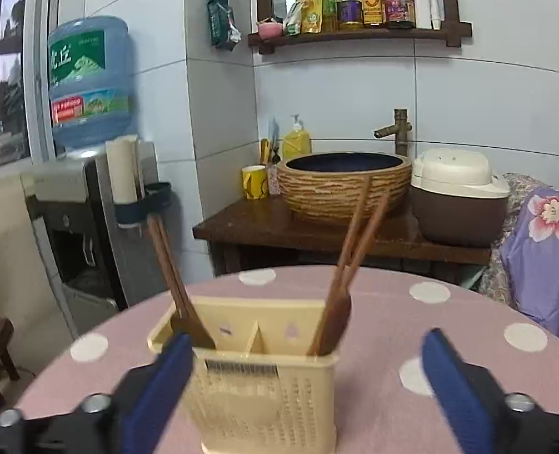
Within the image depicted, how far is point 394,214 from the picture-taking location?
90.6cm

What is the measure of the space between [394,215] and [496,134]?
503 mm

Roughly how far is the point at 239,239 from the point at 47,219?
0.65 m

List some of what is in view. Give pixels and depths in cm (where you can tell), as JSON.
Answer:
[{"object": "wooden spoon", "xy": [171, 274], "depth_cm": 28.8}, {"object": "wash basin", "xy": [343, 186], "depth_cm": 79.7}, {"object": "cream plastic utensil holder", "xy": [268, 405], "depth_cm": 23.5}, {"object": "rice cooker", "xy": [460, 200], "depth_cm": 63.2}, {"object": "water dispenser", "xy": [85, 216]}]

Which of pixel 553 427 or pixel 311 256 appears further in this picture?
pixel 311 256

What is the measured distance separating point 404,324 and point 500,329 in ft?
0.50

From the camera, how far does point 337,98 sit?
114.2 cm

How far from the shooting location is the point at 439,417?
0.30m

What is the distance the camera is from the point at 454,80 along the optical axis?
95.8 cm

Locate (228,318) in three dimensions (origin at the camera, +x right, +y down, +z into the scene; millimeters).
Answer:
(-46, 80, 293)

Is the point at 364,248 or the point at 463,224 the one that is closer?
the point at 364,248

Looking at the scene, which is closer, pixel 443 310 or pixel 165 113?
pixel 443 310

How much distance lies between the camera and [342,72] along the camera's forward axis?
1.10 meters

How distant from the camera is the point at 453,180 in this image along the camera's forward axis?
63.2 centimetres

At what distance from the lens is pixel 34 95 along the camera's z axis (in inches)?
34.77

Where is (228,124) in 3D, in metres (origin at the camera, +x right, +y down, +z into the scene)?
(-0.174, -0.346, 1.111)

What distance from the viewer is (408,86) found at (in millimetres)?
1030

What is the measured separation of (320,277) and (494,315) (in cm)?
32.0
